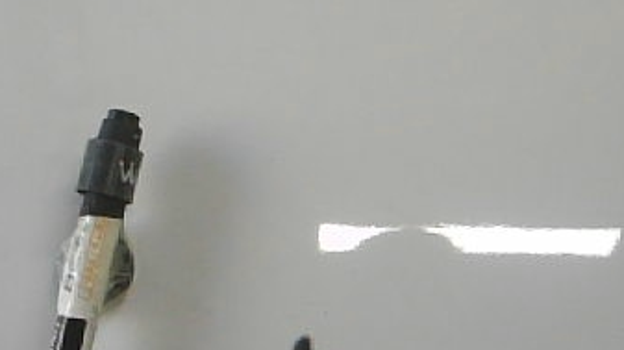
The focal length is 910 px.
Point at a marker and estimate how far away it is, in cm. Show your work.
Pixel: (110, 169)
Opposite edges: (60, 288), (104, 297)
Span in pixels = sqrt((104 - 60)^2 + (297 - 288)^2) = 45 px
Physical span ≈ 1.7 cm
Distance = focal length * physical span / span in pixels = 910 * 1.7 / 45 = 34.4 cm
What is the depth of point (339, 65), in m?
0.373
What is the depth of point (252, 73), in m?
0.372
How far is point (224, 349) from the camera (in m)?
0.361
